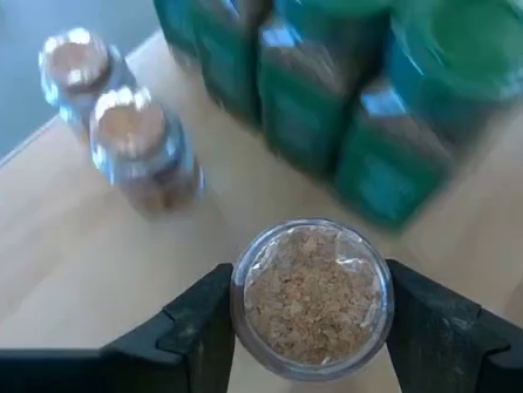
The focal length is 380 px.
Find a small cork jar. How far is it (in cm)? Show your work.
Position in the image: (83, 66)
Endpoints: (52, 104), (108, 44)
Size in pixels = sqrt((108 - 52)^2 + (104 - 44)^2) = 82 px
Actual size ≈ 3.8 cm
Distance = focal length * actual size / size in pixels = 380 * 3.8 / 82 = 17.6 cm
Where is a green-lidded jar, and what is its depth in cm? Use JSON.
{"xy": [396, 162], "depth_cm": 13.5}
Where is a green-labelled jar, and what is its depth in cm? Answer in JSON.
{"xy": [226, 21], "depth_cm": 14.7}
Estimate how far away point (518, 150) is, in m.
0.261
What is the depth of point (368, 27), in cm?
11.3
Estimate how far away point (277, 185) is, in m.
0.205
